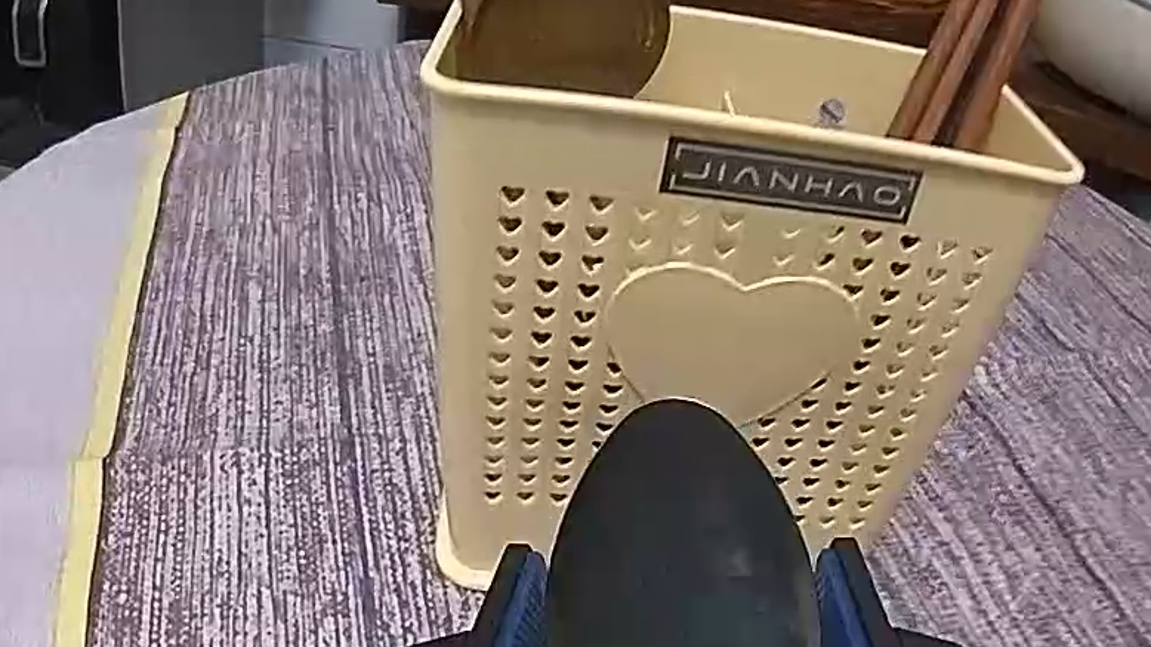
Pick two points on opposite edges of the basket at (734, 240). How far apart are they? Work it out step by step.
True size: about 13.1 cm
Opposite edges: (435, 300), (1017, 282)
Apparent size = sqrt((1017 - 435)^2 + (300 - 282)^2) = 582 px
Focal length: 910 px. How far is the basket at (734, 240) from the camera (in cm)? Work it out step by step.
Distance from the camera = focal length * true size / apparent size = 910 * 13.1 / 582 = 20.5 cm
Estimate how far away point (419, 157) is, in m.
0.448
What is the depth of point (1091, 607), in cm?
28.6
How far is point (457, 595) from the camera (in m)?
0.251
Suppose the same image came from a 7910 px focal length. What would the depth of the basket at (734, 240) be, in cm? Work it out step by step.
Distance from the camera = focal length * true size / apparent size = 7910 * 13.1 / 582 = 178.0 cm
